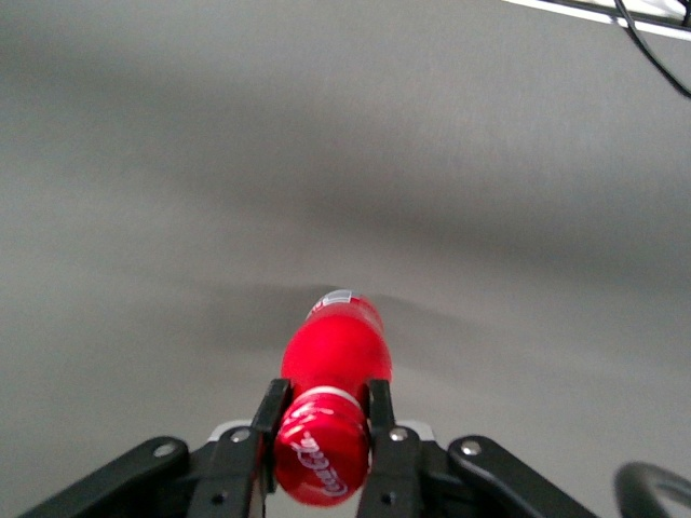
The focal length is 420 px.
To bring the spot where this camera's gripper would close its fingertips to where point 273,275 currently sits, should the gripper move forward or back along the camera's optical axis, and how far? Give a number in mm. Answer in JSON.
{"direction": "forward", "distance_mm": 183}

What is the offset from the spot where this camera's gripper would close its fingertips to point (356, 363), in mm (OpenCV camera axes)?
(12, -13, 6)

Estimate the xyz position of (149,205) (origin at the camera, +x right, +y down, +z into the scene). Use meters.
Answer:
(-0.160, -0.043, 0.331)

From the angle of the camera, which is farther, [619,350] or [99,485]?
[619,350]

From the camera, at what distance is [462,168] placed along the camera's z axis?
0.332m

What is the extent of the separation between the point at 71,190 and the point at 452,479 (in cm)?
35.4

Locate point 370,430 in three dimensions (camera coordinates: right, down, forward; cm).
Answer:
(0.6, 4.7, 11.5)

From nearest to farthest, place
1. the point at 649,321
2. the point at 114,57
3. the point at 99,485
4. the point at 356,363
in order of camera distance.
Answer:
1. the point at 99,485
2. the point at 356,363
3. the point at 114,57
4. the point at 649,321

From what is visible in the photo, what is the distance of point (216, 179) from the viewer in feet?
1.081

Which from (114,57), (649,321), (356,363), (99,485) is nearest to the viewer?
(99,485)

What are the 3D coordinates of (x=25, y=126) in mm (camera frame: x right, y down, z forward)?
(-255, -104, 323)

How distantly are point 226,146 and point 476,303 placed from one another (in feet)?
0.782

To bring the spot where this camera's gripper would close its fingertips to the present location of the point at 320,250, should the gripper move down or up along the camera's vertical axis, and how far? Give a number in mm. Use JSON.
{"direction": "up", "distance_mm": 60}

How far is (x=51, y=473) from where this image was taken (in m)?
0.352

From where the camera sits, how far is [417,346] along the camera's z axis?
1.133ft

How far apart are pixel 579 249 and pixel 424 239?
0.128 meters

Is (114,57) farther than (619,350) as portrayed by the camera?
No

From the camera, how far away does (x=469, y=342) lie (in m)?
0.346

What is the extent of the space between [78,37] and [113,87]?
1.78 inches

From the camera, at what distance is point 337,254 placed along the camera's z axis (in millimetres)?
337

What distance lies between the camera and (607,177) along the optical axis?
334 millimetres

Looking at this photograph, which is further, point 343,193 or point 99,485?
point 343,193

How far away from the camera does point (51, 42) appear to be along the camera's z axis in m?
0.317

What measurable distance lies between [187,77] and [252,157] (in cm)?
7.9

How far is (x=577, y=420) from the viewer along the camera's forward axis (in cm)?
35.4

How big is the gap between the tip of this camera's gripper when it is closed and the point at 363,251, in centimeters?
19.3

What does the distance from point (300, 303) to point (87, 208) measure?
0.611ft
